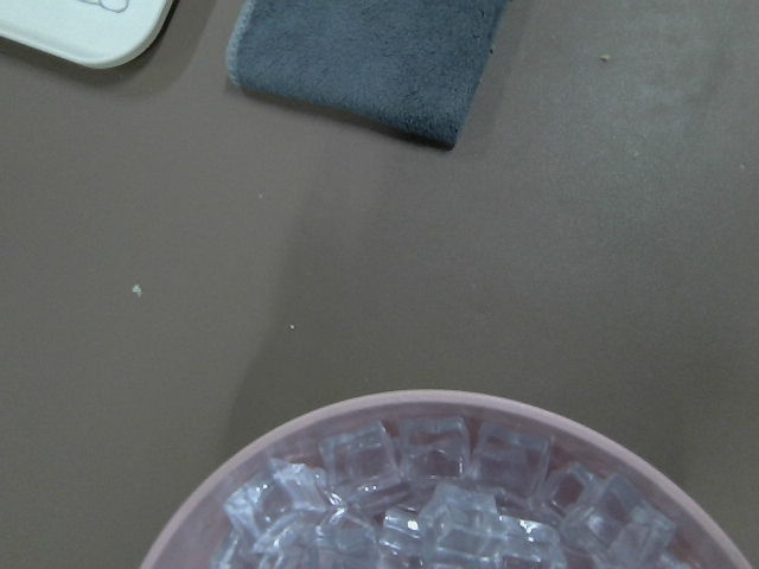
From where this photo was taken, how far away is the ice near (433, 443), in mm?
204 mm.
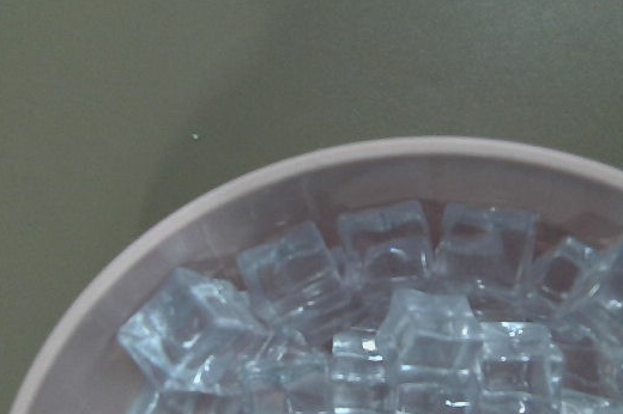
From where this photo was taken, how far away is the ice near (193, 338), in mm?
147 mm.
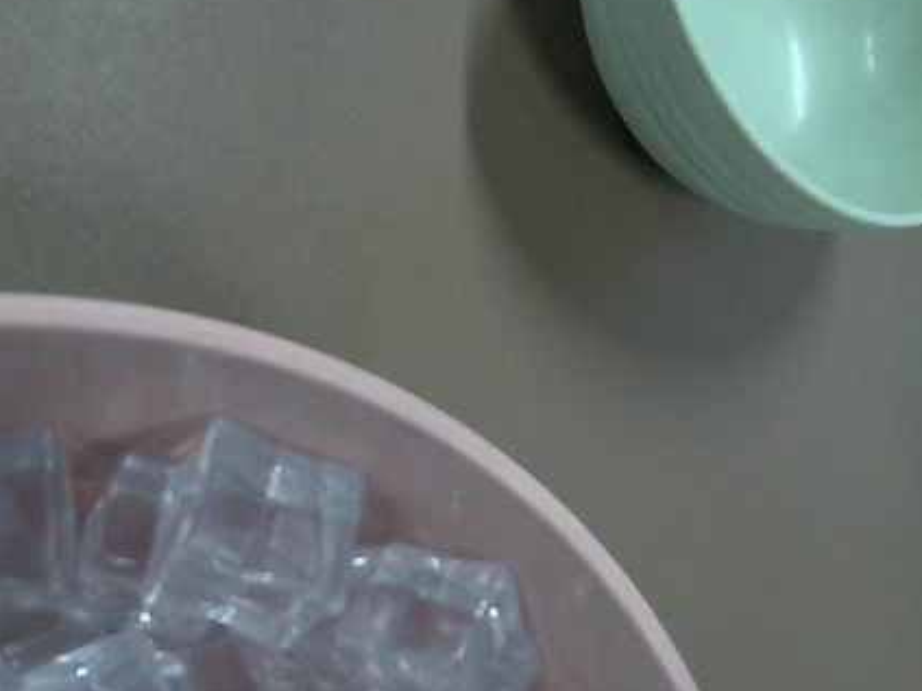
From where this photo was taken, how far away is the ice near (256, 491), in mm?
177 mm.
